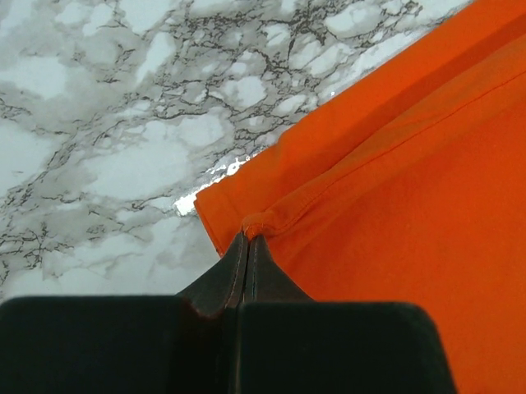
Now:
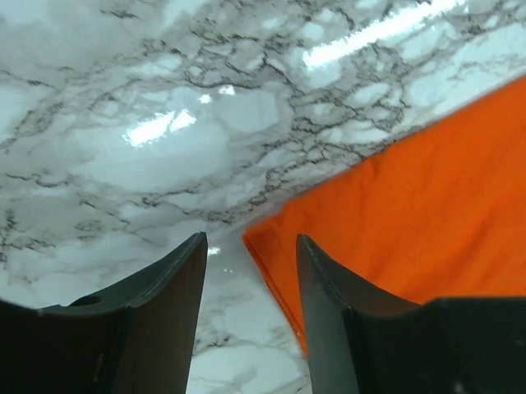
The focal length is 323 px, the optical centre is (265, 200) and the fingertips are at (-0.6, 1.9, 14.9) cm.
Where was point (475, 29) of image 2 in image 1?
[366, 43]
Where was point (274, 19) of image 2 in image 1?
[210, 65]
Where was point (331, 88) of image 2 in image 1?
[260, 104]
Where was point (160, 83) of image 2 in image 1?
[137, 120]
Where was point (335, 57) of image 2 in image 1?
[259, 83]
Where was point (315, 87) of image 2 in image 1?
[247, 106]
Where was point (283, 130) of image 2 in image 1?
[228, 141]
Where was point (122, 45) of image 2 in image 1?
[111, 100]
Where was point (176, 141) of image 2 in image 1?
[152, 159]
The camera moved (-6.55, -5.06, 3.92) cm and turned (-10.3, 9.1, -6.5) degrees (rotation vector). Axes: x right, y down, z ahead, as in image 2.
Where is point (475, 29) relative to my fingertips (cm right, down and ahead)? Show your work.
In image 1: (366, 43)
Lens distortion: small
With the camera's turn undone = (366, 43) rotated by (10.3, -9.1, 6.5) degrees = (341, -16)
Disparity in x = 341 − 475 = -134 px
Pixels from centre = 341 − 265 = 76 px
Depth = (focal length × move right − pixels from centre × move ahead) / disparity = (323 × (-6.55) − 76 × 3.92) / (-134) = (-2115.65 − 297.92) / (-134) = -2413.57 / (-134) = 18.0 cm
Right of the camera ≈ 11.9 cm
Down from the camera ≈ -9.7 cm
From the fingertips = (right, down, depth) − fingertips = (11.9, -9.7, 18.0) − (-0.6, 1.9, 14.9) = (12.5, -11.6, 3.1) cm
Would the fingertips close on that exact spot? no
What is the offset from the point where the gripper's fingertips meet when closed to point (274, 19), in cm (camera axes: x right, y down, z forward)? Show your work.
In image 1: (210, 65)
Lens distortion: small
With the camera's turn undone = (210, 65) rotated by (10.3, -9.1, 6.5) degrees = (168, -27)
Disparity in x = 168 − 274 = -106 px
Pixels from centre = 168 − 265 = -97 px
Depth = (focal length × move right − pixels from centre × move ahead) / disparity = (323 × (-6.55) − (-97) × 3.92) / (-106) = (-2115.65 − (-380.24)) / (-106) = -1735.41 / (-106) = 16.4 cm
Right of the camera = (x − centre x) × depth / focal length = (274 − 265) × 16.4 / 323 = 0.5 cm
Down from the camera = (y − centre y) × depth / focal length = (19 − 200) × 16.4 / 323 = -9.2 cm
From the fingertips = (right, down, depth) − fingertips = (0.5, -9.2, 16.4) − (-0.6, 1.9, 14.9) = (1.1, -11.1, 1.5) cm
Would the fingertips close on that exact spot? no
